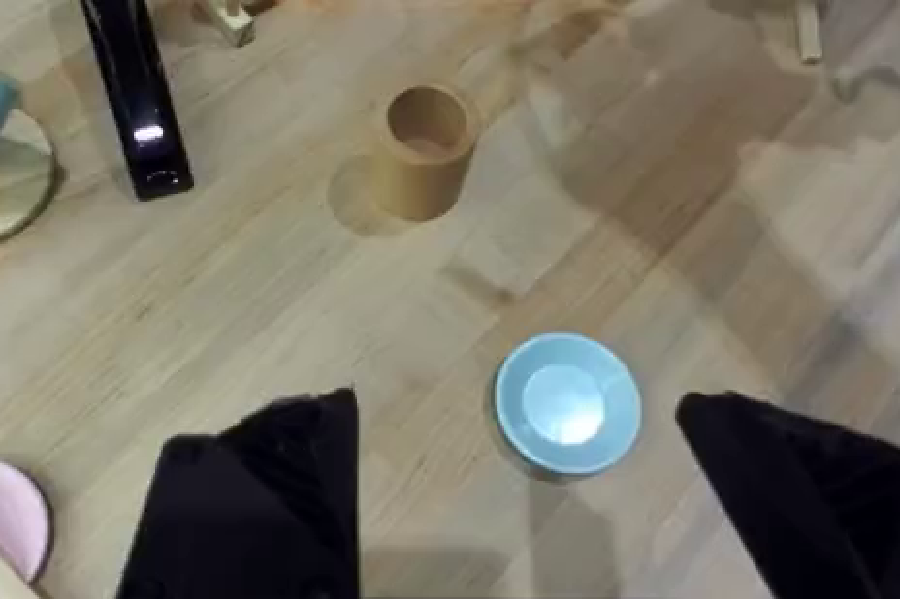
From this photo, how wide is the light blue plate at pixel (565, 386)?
It measures about 8.0cm.
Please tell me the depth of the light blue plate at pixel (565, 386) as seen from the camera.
39.1cm or so.
